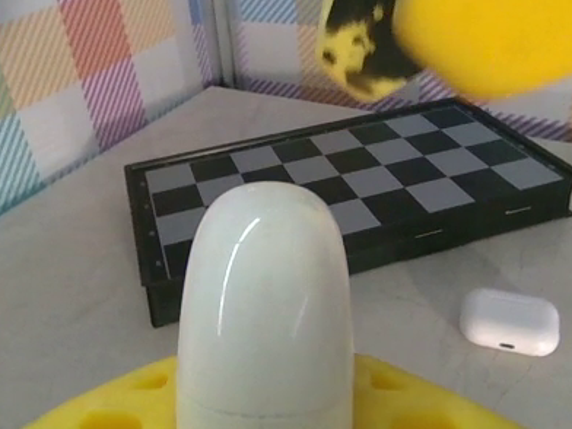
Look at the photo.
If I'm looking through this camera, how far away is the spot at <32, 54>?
Around 57.8 cm.
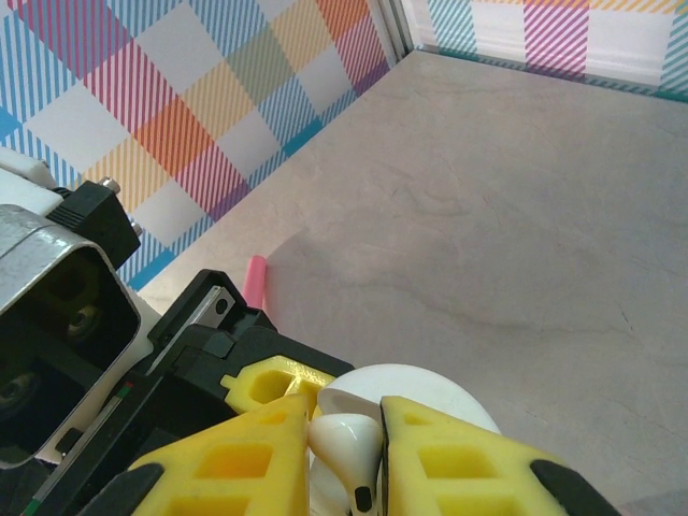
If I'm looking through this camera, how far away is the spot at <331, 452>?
Around 7.8 cm.
